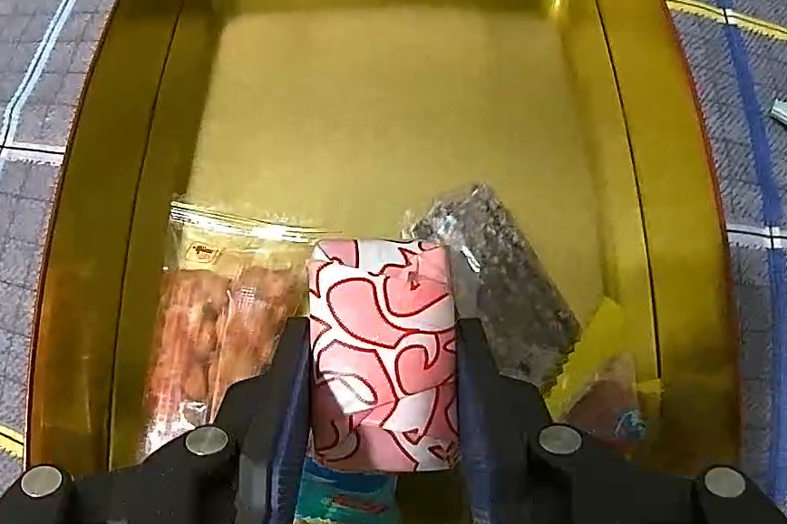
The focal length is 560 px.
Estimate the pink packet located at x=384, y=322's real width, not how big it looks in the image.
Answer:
It measures about 2.8 cm.
